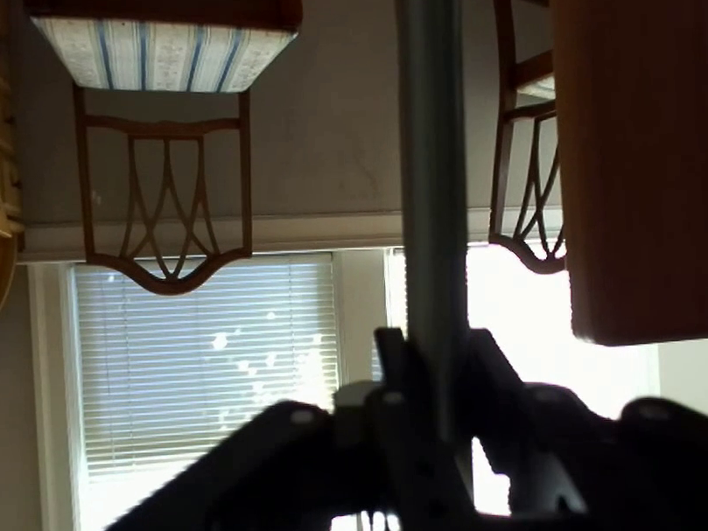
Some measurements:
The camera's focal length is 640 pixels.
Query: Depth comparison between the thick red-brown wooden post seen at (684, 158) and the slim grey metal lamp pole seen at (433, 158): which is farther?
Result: thick red-brown wooden post
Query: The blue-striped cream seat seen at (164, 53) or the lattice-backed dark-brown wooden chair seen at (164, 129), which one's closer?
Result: blue-striped cream seat
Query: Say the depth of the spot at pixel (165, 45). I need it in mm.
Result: 1186
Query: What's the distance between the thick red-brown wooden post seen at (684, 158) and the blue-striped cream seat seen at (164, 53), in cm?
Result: 109.2
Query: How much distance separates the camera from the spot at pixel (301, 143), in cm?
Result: 166.1
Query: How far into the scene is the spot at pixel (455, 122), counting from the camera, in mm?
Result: 147
